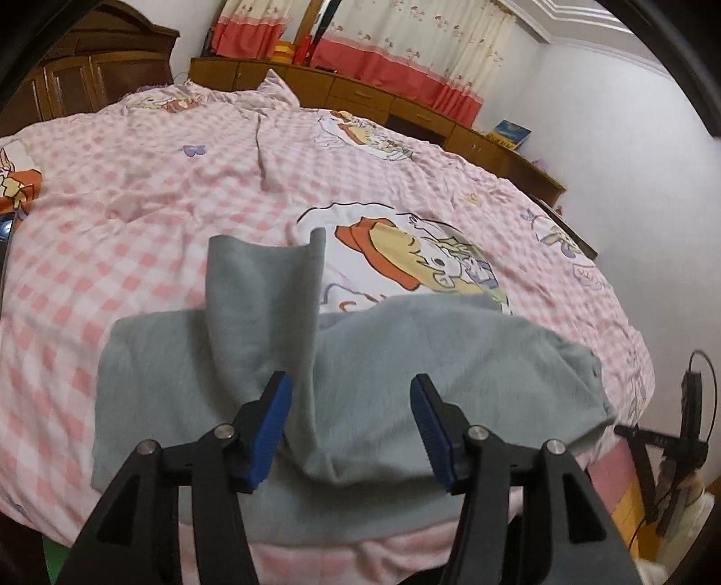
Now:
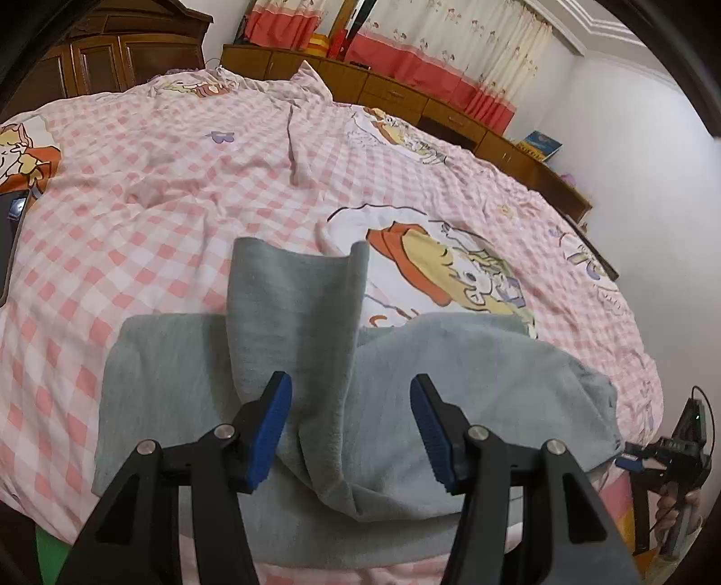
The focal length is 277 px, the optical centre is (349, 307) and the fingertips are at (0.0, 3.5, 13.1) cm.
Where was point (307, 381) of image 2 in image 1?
[281, 357]
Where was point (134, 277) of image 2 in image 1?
[121, 284]
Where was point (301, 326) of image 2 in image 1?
[272, 308]
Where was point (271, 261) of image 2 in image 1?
[242, 254]
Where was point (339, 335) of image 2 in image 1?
[305, 311]
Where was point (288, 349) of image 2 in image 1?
[262, 330]
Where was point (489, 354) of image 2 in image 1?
[460, 330]
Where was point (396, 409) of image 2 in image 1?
[370, 384]
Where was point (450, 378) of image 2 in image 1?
[422, 353]
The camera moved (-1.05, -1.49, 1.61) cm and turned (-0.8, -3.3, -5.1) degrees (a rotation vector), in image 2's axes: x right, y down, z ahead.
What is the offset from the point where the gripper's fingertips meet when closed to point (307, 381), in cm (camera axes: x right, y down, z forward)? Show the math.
Match in image 1: (281, 357)
Lens distortion: small
Without the rotation = (281, 357) rotated by (0.8, 3.3, 5.1) degrees = (294, 347)
Disparity in y = 347 - 381 = -34 px
Pixels from centre = 347 - 307 = 40 px
Depth = (focal length × move down - pixels from centre × move ahead) / disparity = (277 × (-1.49) - 40 × 1.61) / (-34) = (-412.73 - 64.4) / (-34) = -477.13 / (-34) = 14.0 cm
Right of the camera ≈ -2.2 cm
Down from the camera ≈ 3.9 cm
Offset = (right, down, depth) - fingertips = (-2.2, 3.9, 14.0) - (0.0, 3.5, 13.1) = (-2.2, 0.4, 0.9) cm
Is that point where the fingertips would close? maybe
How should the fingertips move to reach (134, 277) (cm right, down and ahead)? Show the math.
Match in image 1: (121, 284)
Lens distortion: too large to triangulate
Depth by eye ≈ 17.2 cm
Right of the camera ≈ -17.1 cm
Down from the camera ≈ -2.4 cm
Offset = (right, down, depth) - fingertips = (-17.1, -2.4, 17.2) - (0.0, 3.5, 13.1) = (-17.1, -5.9, 4.1) cm
Is that point where the fingertips would close? no
